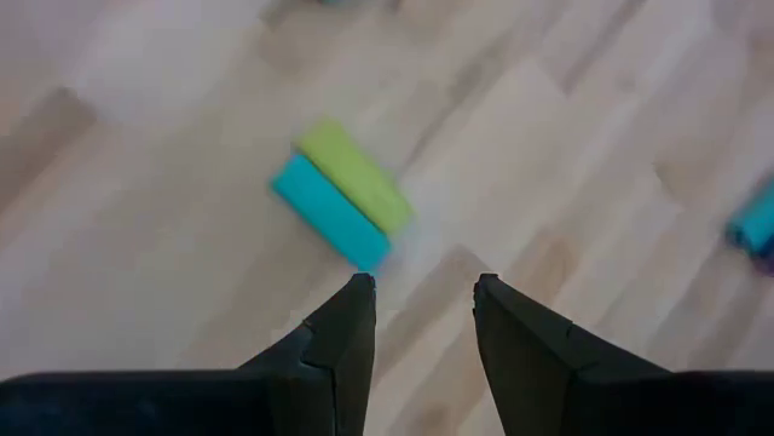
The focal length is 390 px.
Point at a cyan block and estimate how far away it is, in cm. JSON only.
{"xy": [302, 185], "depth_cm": 21.6}
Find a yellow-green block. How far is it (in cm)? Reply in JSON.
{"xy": [342, 162], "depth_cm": 22.2}
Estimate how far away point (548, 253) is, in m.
0.273
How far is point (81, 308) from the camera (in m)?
0.205
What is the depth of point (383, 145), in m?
0.241
